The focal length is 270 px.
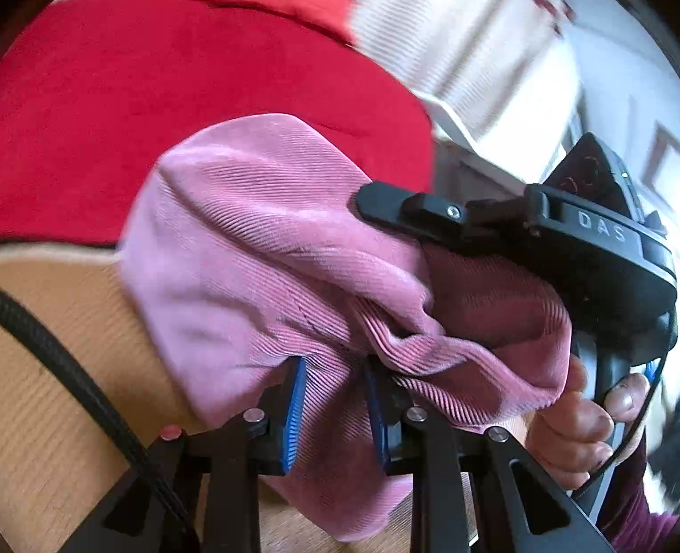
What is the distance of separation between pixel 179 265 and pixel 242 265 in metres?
0.039

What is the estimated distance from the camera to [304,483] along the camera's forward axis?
0.094 metres

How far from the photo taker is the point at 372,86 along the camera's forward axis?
0.593m

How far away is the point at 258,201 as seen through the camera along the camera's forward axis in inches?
4.25

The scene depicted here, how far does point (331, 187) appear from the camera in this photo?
112 millimetres

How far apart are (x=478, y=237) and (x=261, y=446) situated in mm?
100

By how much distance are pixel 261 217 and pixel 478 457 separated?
11.1 cm

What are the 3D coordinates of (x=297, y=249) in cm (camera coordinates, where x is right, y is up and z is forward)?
(-1.5, 1.0, 9.8)

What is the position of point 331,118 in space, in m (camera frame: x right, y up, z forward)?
(-0.016, 0.349, 0.532)

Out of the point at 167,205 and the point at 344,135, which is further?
the point at 344,135

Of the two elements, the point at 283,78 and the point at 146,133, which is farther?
the point at 283,78

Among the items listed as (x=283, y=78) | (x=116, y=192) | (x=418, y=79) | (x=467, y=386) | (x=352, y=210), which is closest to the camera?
(x=467, y=386)

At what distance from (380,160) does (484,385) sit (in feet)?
2.114

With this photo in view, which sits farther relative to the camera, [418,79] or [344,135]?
[418,79]

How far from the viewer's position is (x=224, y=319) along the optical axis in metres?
0.116

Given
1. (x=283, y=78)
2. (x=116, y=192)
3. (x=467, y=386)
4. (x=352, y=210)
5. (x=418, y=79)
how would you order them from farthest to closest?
1. (x=418, y=79)
2. (x=283, y=78)
3. (x=116, y=192)
4. (x=352, y=210)
5. (x=467, y=386)

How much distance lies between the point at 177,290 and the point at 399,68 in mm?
1102

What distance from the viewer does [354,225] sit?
103 millimetres

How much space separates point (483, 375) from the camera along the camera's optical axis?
8.2 centimetres

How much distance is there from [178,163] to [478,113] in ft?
5.137

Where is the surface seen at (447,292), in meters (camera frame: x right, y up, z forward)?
(0.045, -0.006, 0.108)

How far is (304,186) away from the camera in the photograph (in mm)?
112

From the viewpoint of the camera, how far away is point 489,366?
0.269 ft
